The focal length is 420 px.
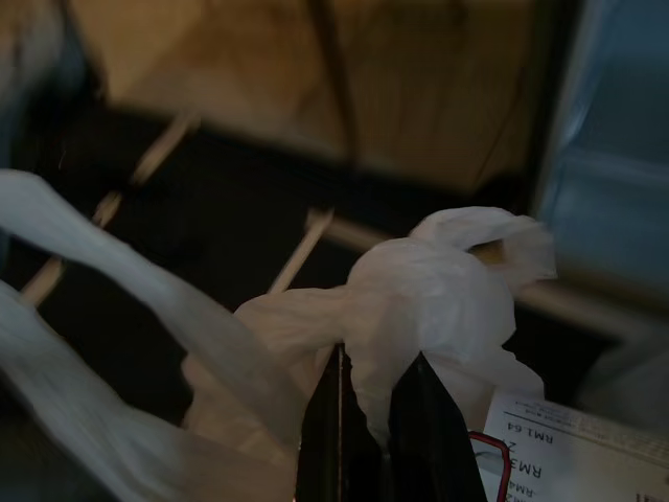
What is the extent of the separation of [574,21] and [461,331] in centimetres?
45.1

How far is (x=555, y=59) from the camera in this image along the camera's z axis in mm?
450

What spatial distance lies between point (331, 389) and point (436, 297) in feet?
0.115

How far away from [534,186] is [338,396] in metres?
0.602

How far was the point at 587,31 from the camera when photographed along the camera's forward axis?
0.425m

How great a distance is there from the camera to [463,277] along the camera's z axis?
0.106 meters

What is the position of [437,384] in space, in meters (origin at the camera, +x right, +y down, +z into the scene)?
(0.018, 0.024, 0.075)

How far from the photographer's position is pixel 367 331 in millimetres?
77

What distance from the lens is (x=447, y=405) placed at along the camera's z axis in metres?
0.072

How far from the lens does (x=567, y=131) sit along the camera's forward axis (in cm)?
51.0

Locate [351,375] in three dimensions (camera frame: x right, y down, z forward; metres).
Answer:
(0.003, 0.022, 0.073)

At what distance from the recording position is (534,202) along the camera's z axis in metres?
0.618

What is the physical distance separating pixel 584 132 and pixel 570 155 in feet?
0.103

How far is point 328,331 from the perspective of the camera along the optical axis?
0.090m

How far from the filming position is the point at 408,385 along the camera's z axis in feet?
0.244

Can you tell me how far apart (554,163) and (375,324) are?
565mm

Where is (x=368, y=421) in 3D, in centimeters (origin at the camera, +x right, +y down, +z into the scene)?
(0.6, 2.9, 7.1)
